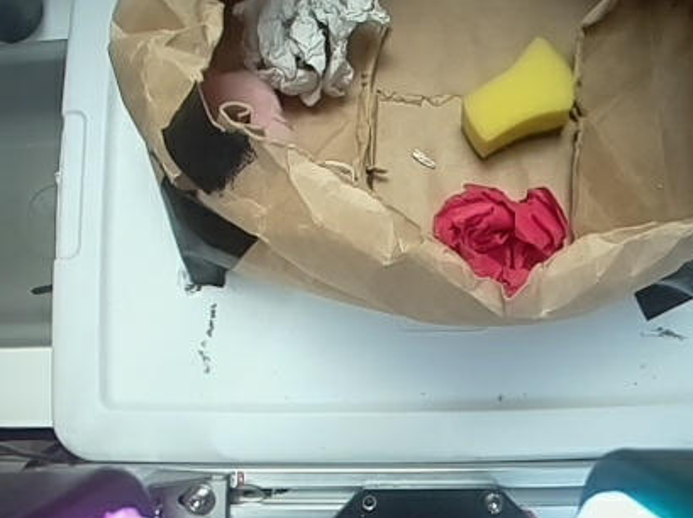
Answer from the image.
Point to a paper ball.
(x=310, y=34)
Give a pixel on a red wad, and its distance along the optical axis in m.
(x=504, y=232), 0.255 metres
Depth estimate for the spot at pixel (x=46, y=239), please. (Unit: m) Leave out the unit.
0.323
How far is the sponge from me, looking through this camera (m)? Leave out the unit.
0.270
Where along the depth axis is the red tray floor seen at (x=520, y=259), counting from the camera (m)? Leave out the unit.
Not in frame
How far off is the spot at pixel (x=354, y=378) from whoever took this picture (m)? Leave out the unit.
0.279
